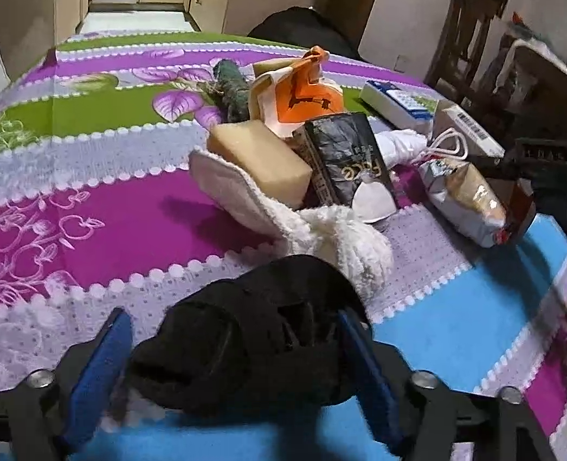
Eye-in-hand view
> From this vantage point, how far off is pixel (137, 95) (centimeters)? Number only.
22.4
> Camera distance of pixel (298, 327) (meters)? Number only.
0.107
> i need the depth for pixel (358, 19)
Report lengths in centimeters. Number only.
128.8
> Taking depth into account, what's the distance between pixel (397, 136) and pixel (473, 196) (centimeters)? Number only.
7.0
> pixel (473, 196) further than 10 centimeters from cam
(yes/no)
Yes
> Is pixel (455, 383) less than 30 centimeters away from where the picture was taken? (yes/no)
Yes
